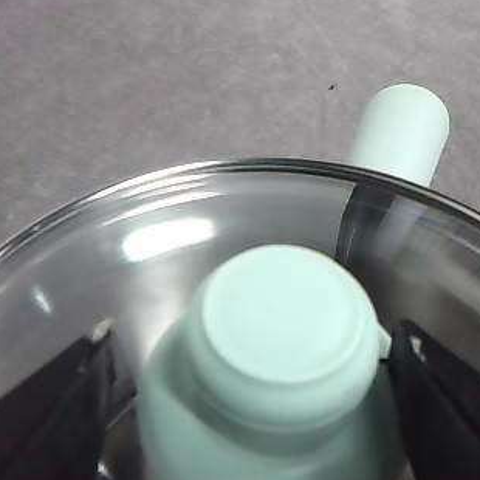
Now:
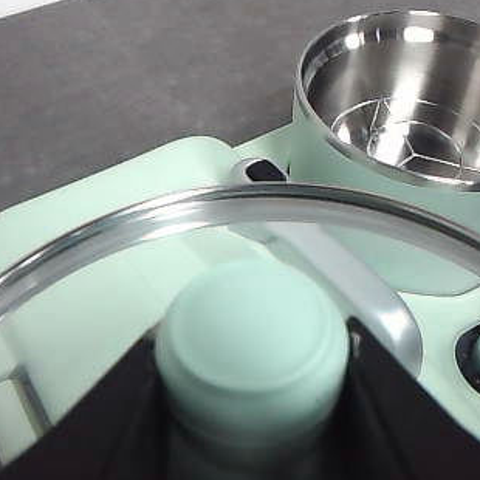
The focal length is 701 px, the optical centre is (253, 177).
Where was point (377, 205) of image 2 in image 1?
moved
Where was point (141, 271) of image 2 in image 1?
out of view
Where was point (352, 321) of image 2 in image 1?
on the gripper
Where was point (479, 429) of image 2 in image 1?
out of view
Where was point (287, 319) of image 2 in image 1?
moved
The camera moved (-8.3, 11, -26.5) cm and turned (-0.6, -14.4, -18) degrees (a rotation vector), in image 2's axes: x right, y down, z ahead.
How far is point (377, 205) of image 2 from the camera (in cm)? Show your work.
Same point in image 1: it moved, so can't triangulate
Estimated depth ≈ 18.7 cm
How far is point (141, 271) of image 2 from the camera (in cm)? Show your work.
Same point in image 1: out of view, so can't triangulate
Estimated depth ≈ 37.0 cm
